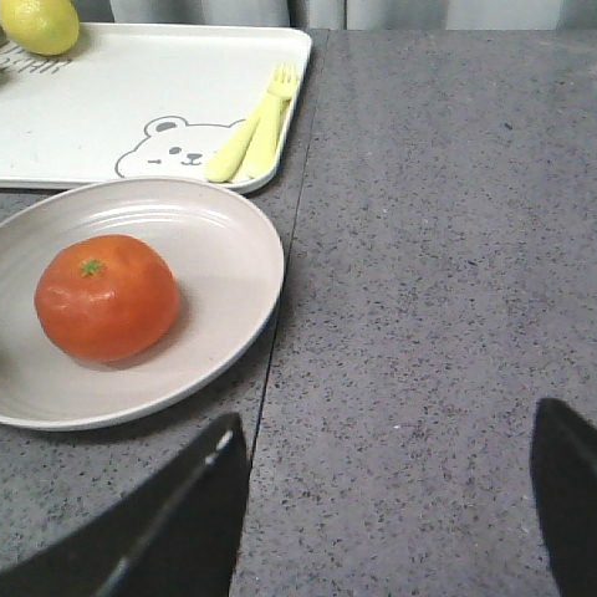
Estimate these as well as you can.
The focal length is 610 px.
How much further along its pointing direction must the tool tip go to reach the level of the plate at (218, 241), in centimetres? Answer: 29.7 cm
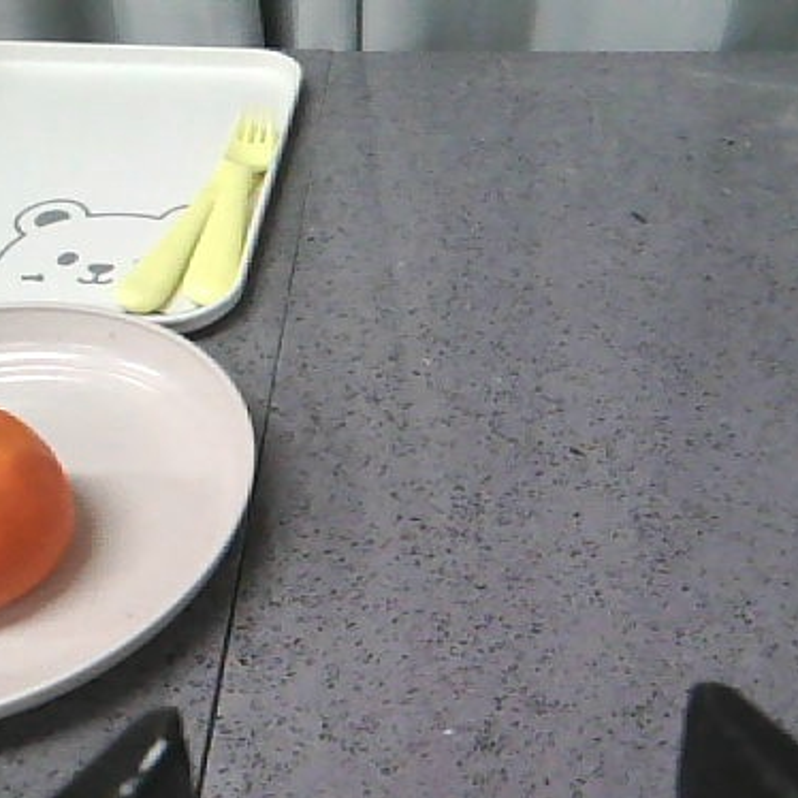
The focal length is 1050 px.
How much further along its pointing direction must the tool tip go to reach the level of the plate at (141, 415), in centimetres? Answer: 29.8 cm
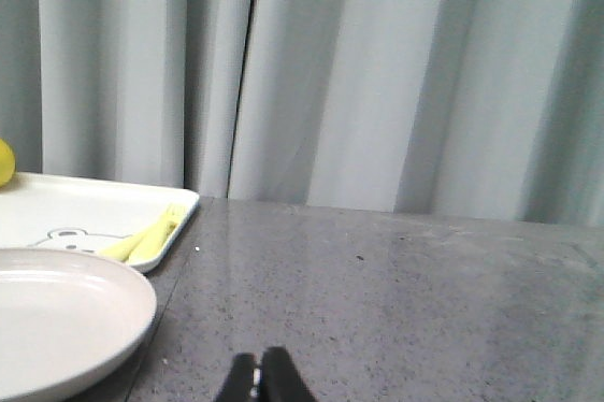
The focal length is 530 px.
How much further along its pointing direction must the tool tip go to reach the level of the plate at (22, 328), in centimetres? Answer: 20.7 cm
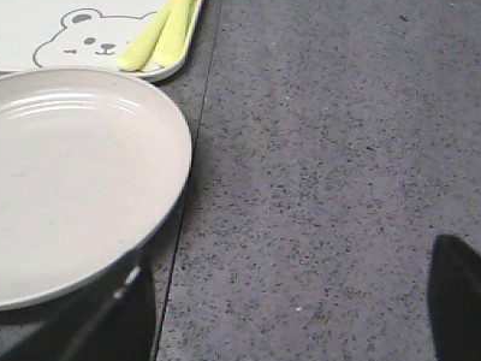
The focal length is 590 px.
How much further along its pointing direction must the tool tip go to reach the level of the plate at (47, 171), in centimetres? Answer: 26.1 cm
